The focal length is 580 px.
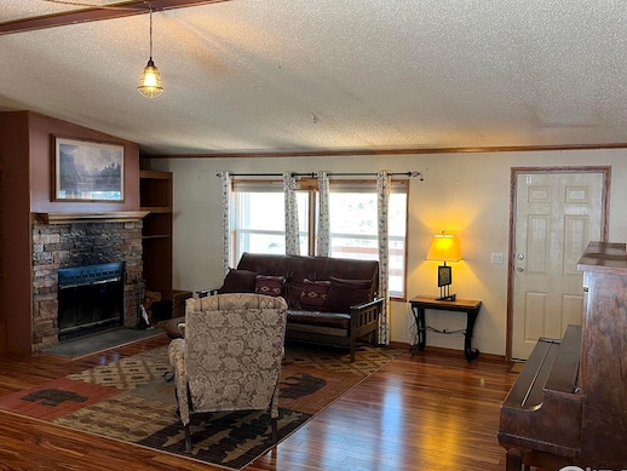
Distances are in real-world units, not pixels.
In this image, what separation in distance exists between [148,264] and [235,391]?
4989 millimetres

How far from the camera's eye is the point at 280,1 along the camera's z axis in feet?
10.7

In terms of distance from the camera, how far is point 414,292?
6614 millimetres

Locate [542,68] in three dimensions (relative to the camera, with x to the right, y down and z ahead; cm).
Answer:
(149, -109, 376)

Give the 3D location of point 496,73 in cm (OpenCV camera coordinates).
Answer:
(125, -110, 393)

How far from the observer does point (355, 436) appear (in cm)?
419

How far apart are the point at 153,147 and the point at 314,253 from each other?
8.60ft

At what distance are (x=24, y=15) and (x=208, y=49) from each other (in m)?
1.21

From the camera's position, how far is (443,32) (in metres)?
3.39

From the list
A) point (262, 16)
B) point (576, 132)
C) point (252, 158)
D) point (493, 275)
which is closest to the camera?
point (262, 16)

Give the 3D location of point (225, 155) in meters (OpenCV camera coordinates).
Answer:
(-1.16, -1.06, 7.66)

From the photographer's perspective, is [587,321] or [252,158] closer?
[587,321]

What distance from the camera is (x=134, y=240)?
296 inches

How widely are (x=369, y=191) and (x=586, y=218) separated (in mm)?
2329

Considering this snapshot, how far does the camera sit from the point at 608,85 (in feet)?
13.0

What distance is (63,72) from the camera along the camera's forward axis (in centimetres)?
487

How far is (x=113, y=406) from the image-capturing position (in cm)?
467

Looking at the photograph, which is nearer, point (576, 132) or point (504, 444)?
point (504, 444)

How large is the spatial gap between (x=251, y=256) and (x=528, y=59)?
14.5ft

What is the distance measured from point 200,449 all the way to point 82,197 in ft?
12.7

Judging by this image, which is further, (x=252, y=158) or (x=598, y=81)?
(x=252, y=158)

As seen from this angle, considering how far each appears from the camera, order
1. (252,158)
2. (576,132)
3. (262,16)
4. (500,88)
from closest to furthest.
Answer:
(262,16) → (500,88) → (576,132) → (252,158)

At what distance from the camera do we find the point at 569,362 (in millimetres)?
3096
